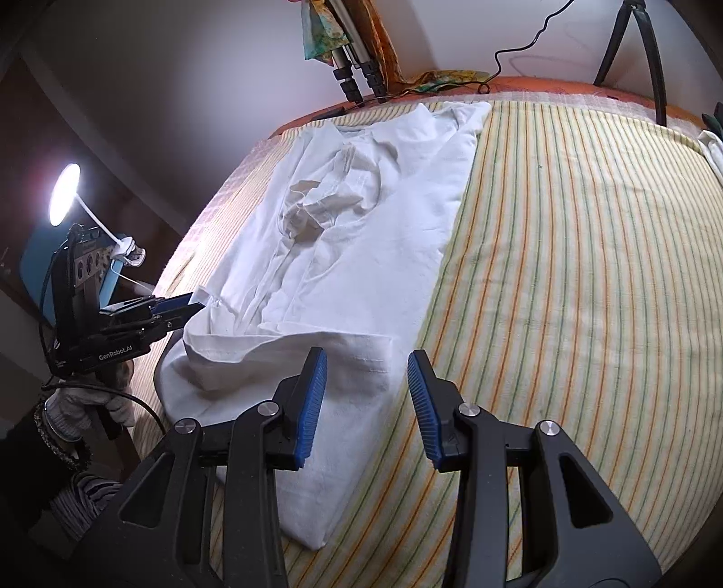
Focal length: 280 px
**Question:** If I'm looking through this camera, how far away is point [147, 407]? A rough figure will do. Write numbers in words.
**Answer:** Two hundred sixty millimetres.

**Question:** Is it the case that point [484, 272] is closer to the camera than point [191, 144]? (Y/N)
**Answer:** Y.

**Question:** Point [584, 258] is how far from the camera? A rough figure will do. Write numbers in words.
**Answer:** One hundred forty-four millimetres.

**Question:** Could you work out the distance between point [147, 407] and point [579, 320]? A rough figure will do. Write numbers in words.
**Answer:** Four hundred forty-eight millimetres.

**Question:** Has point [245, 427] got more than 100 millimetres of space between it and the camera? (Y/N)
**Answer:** N.

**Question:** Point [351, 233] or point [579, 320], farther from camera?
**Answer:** Point [351, 233].

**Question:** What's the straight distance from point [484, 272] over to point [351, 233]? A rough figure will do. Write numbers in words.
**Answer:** One hundred twelve millimetres.

